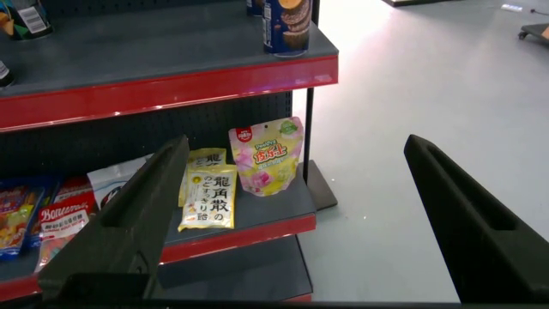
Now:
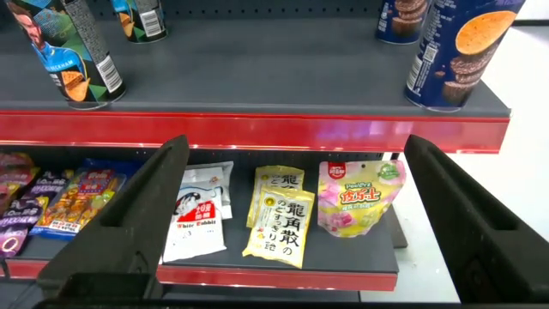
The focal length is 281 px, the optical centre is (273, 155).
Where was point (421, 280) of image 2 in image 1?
[353, 228]
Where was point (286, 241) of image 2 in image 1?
[216, 209]
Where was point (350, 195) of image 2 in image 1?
[262, 154]
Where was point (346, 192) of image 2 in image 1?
[258, 152]
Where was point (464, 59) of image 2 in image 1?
[289, 13]
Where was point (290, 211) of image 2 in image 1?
[216, 184]
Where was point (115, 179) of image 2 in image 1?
[31, 194]
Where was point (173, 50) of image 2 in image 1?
[62, 43]
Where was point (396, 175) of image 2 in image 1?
[295, 129]
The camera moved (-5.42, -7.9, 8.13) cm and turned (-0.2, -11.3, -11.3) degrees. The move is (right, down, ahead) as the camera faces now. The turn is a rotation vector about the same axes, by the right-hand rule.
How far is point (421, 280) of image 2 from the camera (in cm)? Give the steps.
Same point in image 1: (353, 228)
Lens distortion: small
Corrected for the turn = (353, 228) rotated by (0.2, 11.3, 11.3) degrees = (399, 253)
Shift in y = 253 - 280 = -27 px
Pixels from centre = 253 - 155 = 98 px
Depth = (focal length * move down - pixels from centre * move ahead) / shift = (281 * (-7.9) - 98 * 8.13) / (-27) = (-2219.9 - 796.74) / (-27) = -3016.64 / (-27) = 111.7 cm
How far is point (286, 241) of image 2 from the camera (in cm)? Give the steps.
Same point in image 1: (216, 209)
Lens distortion: small
Corrected for the turn = (216, 209) rotated by (0.2, 11.3, 11.3) degrees = (263, 200)
Shift in y = 200 - 241 = -41 px
Pixels from centre = 200 - 155 = 45 px
Depth = (focal length * move down - pixels from centre * move ahead) / shift = (281 * (-7.9) - 45 * 8.13) / (-41) = (-2219.9 - 365.85) / (-41) = -2585.75 / (-41) = 63.1 cm
